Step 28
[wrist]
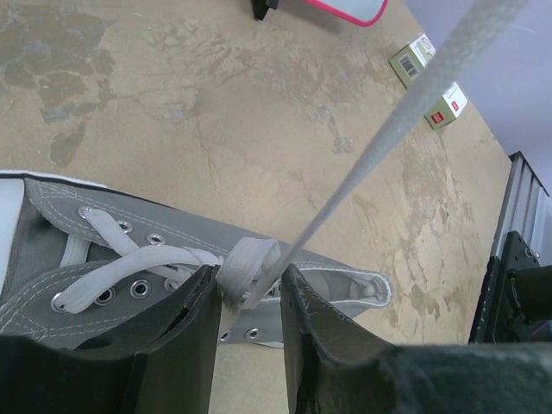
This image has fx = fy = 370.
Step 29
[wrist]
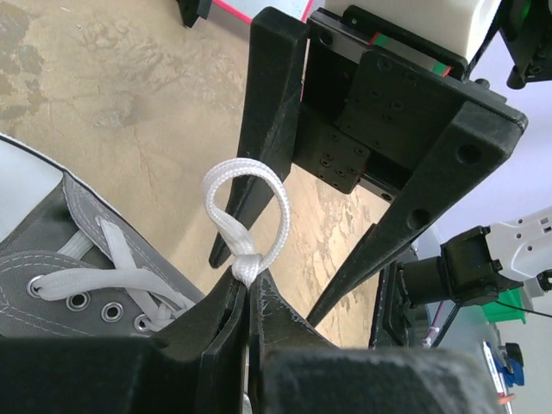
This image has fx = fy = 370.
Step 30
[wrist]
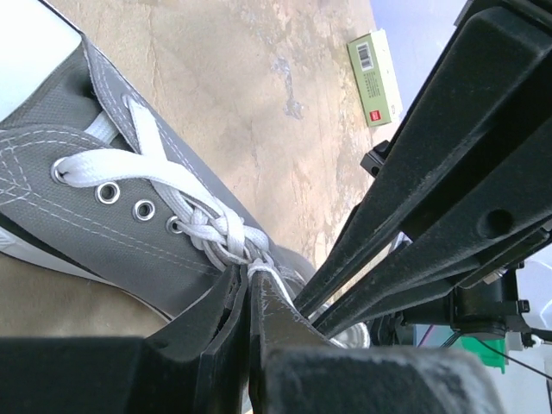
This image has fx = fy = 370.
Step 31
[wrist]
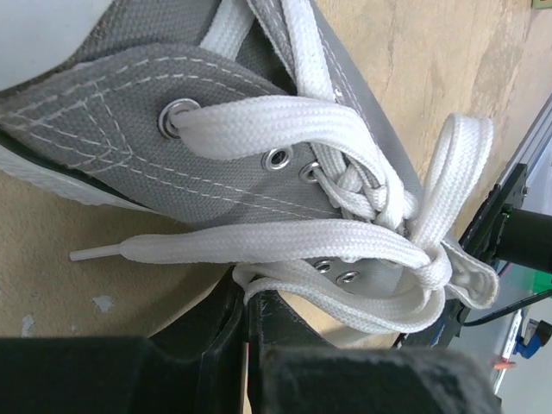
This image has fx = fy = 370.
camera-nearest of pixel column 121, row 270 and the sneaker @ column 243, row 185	The sneaker @ column 243, row 185.
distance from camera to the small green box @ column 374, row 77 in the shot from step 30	47.1 cm.
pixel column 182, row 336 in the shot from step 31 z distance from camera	7.6 cm.
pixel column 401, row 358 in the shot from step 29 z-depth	3.2 cm.
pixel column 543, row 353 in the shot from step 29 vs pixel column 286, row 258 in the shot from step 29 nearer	Pixel column 286, row 258 in the shot from step 29.
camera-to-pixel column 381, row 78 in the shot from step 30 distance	46.9 cm.
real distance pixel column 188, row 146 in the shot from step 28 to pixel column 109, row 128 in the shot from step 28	5.4 cm.
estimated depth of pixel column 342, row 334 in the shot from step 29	39.8 cm.
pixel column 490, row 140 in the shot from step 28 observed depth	61.1 cm.
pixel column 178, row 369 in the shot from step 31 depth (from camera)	4.2 cm.
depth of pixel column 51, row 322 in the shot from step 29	14.5 cm.
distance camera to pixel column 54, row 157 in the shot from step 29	21.3 cm.
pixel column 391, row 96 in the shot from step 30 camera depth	48.8 cm.
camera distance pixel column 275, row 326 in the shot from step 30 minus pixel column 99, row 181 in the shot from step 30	-3.5 cm.
